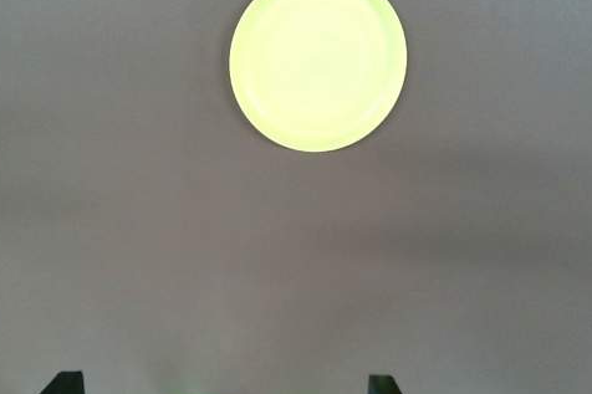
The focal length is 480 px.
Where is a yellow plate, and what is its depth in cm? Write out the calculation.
Position in the image: (319, 42)
Opposite edges: (229, 60), (406, 60)
Span in the image = 406 - 229 = 177 px
Real span ≈ 18.6 cm
Depth = focal length × real span / span in the image = 480 × 18.6 / 177 = 50.4 cm
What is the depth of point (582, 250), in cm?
59.1
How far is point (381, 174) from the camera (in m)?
0.56
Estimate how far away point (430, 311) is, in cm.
63.1
